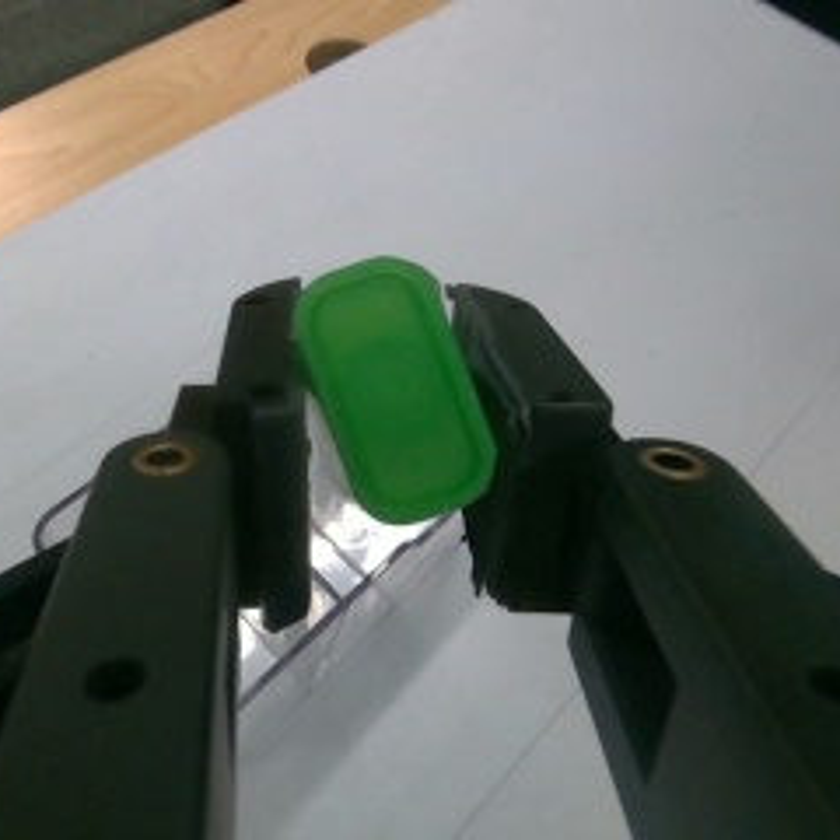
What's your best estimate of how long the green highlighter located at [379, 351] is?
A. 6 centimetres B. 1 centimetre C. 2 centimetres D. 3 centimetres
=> D
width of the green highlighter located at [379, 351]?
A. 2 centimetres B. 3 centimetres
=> A
